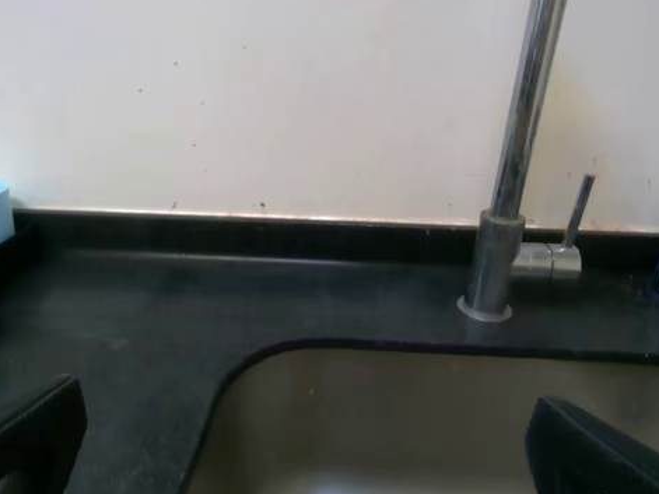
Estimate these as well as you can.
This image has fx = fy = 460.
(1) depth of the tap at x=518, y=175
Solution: Approximately 38.0cm.
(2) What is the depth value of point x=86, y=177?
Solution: Approximately 50.0cm.
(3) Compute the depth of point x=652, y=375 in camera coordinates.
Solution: Approximately 38.1cm.
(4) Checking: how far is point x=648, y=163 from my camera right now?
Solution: Approximately 48.2cm.
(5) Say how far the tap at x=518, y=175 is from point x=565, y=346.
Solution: Approximately 14.9cm.
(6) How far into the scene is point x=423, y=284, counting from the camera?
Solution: Approximately 48.0cm.
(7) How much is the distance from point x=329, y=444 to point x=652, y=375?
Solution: Approximately 27.0cm.
